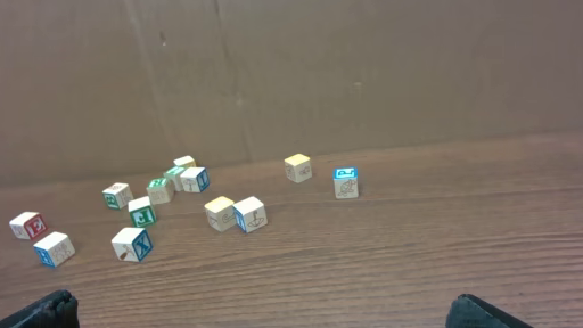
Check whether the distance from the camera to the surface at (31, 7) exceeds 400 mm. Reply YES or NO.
YES

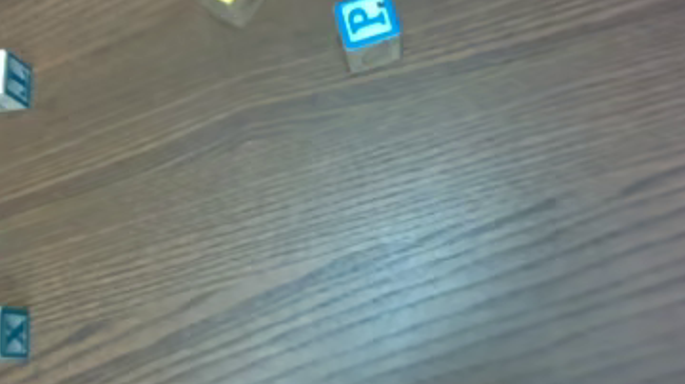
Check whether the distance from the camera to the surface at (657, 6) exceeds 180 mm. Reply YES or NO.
YES

